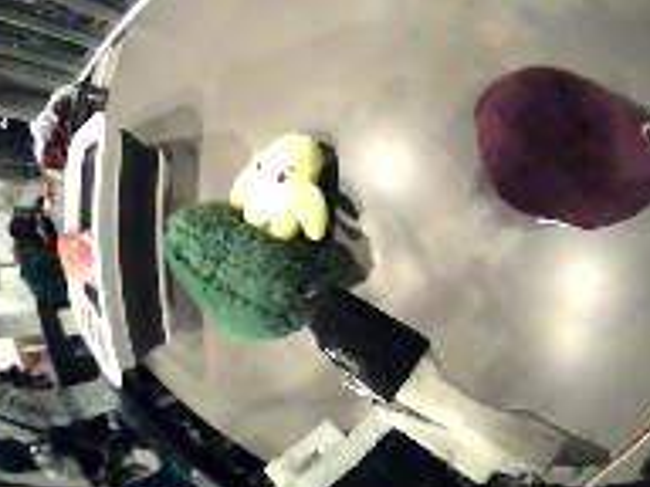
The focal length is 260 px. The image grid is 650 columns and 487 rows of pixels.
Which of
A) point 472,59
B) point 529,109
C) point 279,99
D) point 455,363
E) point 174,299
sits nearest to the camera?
point 529,109

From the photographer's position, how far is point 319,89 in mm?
216

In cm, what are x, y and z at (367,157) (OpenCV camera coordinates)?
(3.6, -7.2, 20.4)

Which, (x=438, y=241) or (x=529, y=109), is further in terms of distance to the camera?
(x=438, y=241)

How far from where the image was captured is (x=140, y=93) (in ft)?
1.357

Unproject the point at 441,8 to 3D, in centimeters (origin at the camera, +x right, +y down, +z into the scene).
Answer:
(10.5, -19.9, 14.6)

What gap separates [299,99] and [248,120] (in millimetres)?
72

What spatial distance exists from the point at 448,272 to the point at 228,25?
420 millimetres

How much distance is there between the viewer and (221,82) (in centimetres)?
28.1

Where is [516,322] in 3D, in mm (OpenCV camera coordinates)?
(143, 69, 167)

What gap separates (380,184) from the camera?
0.203 metres

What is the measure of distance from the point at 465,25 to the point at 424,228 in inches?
7.00

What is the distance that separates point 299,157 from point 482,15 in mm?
202

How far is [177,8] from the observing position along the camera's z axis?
34.2 centimetres

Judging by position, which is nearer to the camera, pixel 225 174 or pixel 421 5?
pixel 421 5

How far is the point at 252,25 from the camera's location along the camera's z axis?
247 mm

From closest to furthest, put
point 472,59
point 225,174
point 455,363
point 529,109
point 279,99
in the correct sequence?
point 529,109
point 472,59
point 455,363
point 279,99
point 225,174

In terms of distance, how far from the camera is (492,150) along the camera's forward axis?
0.111 meters

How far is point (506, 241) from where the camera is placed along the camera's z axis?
0.537 feet

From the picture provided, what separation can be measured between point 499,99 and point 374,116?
11.3cm

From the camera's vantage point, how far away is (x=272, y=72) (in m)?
0.240

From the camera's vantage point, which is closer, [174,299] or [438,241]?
[438,241]

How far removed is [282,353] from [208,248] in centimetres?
15.6
